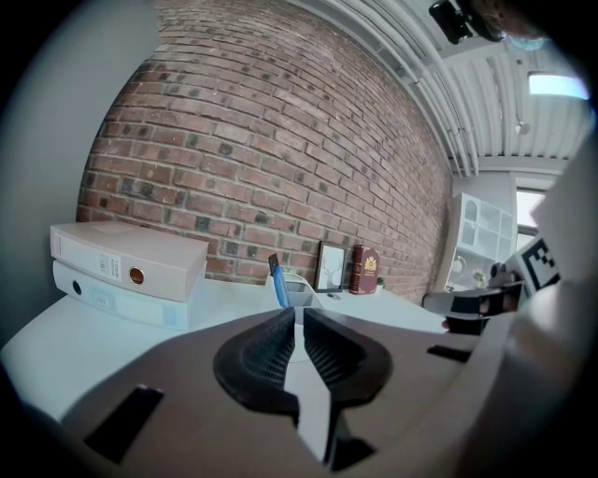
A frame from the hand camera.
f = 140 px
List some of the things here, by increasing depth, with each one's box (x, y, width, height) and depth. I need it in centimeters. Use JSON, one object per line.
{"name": "white desk organizer", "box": [264, 273, 60, 35], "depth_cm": 29.3}
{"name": "dark red book", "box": [349, 245, 30, 49], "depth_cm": 60.3}

